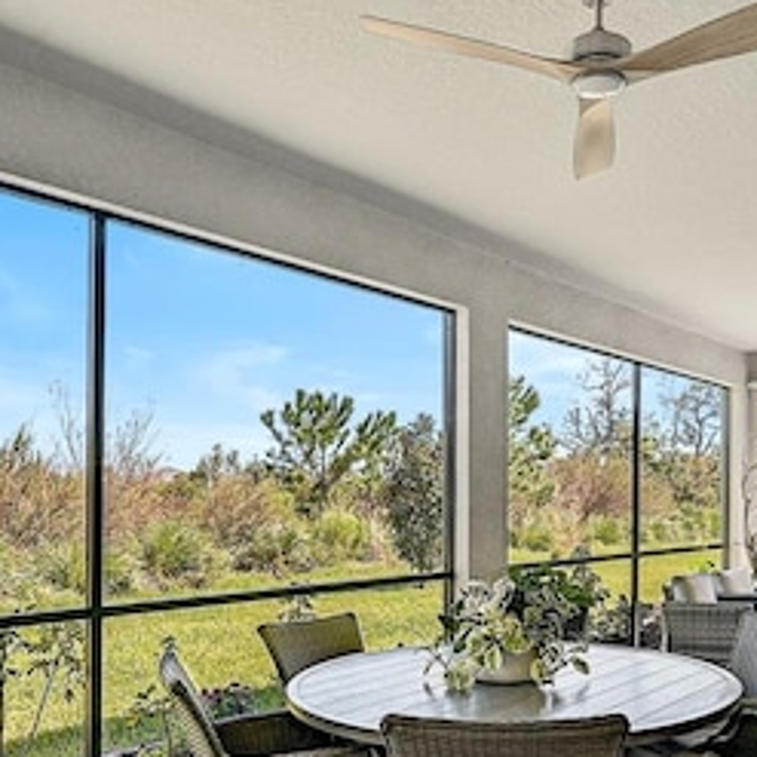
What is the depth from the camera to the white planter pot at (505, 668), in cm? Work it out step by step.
Opposite edges: (475, 669), (536, 667)
Real span across the view ≈ 20.0 cm
Span in the image = sqrt((536 - 475)^2 + (669 - 667)^2) = 61 px
Focal length ≈ 940 px
Distance = focal length * real span / span in the image = 940 * 20.0 / 61 = 308.2 cm
